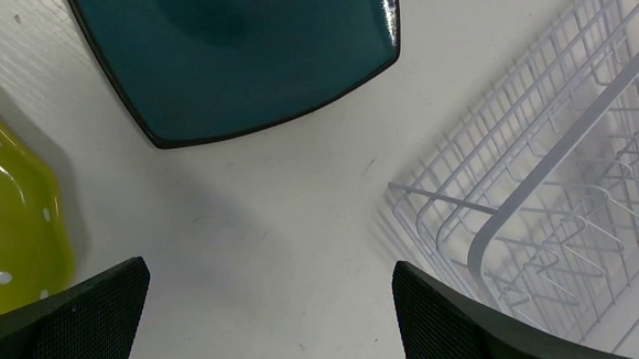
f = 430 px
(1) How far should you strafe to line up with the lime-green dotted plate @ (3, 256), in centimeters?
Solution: 14.2 centimetres to the left.
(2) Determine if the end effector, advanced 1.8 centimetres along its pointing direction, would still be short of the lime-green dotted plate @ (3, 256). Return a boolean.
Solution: True
